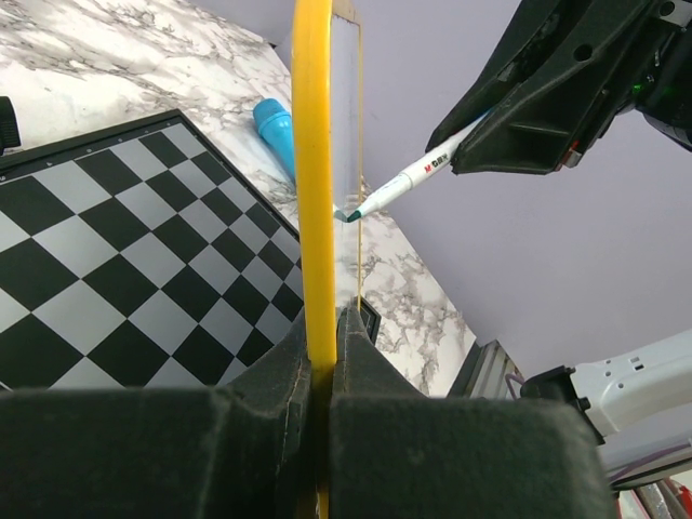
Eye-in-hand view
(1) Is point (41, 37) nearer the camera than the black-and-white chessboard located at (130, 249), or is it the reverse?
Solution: the black-and-white chessboard located at (130, 249)
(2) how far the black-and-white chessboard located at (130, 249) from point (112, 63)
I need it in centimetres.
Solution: 25.7 centimeters
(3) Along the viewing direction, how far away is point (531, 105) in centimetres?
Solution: 20.4 centimeters
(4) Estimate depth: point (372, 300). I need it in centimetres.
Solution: 54.7 centimeters
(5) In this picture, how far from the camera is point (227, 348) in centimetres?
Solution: 30.1 centimeters
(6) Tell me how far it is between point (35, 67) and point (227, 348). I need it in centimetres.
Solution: 28.6 centimeters
